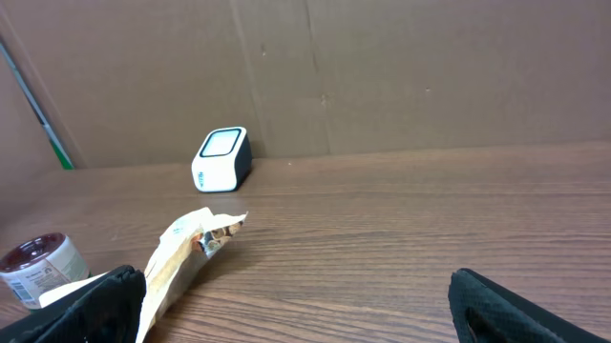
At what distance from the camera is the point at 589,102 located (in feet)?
1.597

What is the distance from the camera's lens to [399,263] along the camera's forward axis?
13.54 inches

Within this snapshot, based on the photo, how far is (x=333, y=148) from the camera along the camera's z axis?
649 millimetres

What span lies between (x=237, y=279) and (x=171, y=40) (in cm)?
53.2

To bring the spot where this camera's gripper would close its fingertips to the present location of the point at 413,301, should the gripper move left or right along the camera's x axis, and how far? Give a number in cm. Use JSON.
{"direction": "right", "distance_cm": 10.7}

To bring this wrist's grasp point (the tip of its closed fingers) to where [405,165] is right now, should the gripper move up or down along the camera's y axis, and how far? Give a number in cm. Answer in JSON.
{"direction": "up", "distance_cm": 4.3}

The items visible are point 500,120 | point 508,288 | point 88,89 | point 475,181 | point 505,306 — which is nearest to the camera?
point 505,306

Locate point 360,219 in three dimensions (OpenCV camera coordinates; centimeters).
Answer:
(8.0, 6.9, 43.1)

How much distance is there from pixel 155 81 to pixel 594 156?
839 millimetres

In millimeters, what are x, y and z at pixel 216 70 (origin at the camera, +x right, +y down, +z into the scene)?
(-182, -210, 648)

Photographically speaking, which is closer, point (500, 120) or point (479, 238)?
point (479, 238)

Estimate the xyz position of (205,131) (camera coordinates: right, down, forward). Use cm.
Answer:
(-22.9, -9.0, 72.9)

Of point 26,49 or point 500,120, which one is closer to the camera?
point 500,120

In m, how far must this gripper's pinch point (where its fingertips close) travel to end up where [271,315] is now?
0.247

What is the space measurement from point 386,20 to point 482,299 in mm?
528

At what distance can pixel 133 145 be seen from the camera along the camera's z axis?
82.6cm

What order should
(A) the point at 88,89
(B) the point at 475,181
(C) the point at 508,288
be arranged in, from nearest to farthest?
(C) the point at 508,288 < (B) the point at 475,181 < (A) the point at 88,89

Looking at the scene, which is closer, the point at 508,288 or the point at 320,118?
the point at 508,288

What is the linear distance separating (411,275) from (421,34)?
0.392 m

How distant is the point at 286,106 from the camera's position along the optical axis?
63.7 cm

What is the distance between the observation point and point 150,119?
2.520 feet

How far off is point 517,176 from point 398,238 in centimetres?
22.4

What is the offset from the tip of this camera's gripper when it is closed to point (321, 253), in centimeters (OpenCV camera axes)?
(2.3, 6.9, 28.7)

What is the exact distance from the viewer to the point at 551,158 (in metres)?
0.480

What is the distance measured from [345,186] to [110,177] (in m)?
0.620

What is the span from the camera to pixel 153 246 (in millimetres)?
463

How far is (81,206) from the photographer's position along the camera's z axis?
65.4cm
